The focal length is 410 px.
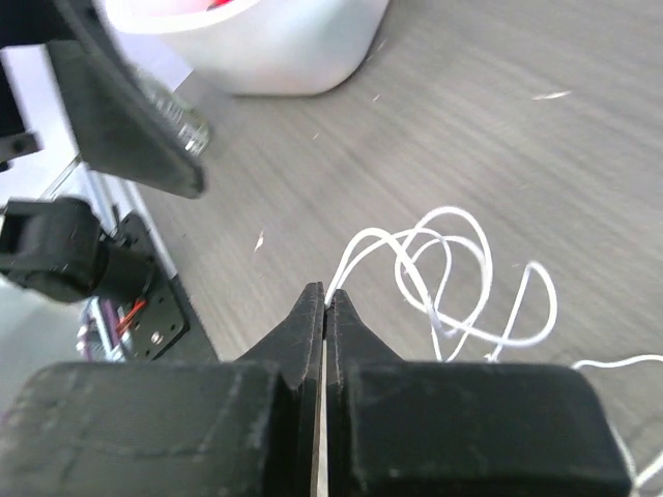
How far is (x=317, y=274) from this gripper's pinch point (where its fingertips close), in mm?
221

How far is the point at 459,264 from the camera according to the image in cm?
31.4

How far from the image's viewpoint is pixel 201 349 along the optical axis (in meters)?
0.403

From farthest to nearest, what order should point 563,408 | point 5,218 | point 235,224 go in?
1. point 235,224
2. point 5,218
3. point 563,408

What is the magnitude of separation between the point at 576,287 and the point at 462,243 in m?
0.084

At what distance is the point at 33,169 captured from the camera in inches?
24.42

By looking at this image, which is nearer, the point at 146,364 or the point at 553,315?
the point at 146,364

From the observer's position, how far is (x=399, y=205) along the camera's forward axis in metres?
0.355

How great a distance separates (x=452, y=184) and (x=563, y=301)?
124mm

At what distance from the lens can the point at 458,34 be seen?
1.268 ft

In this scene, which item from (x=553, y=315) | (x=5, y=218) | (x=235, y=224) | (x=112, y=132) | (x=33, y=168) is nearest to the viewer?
(x=112, y=132)

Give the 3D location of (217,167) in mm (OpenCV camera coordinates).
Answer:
(-138, -96, 482)

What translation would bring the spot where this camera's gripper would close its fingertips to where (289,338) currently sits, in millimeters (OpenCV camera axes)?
(-7, 3, -54)

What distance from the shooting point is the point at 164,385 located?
3.3 cm

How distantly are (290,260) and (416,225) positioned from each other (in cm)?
12.5

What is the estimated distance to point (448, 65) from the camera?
0.380 m

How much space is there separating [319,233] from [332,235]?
0.014m

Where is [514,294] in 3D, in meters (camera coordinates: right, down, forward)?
(0.130, 0.033, 0.290)

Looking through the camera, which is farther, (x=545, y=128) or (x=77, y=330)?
(x=77, y=330)

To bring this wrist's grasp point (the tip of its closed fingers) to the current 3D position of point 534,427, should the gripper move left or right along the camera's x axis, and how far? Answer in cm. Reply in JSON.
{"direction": "right", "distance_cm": 1.9}

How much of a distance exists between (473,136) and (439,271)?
0.401 feet

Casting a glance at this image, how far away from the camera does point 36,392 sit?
33mm

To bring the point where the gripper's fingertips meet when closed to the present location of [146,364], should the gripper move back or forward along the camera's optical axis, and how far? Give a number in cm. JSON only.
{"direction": "back", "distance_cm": 11.5}

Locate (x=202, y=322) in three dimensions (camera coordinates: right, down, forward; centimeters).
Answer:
(-13.3, 7.6, 41.4)

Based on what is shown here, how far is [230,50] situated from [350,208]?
0.611ft

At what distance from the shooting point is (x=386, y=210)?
35.9 cm
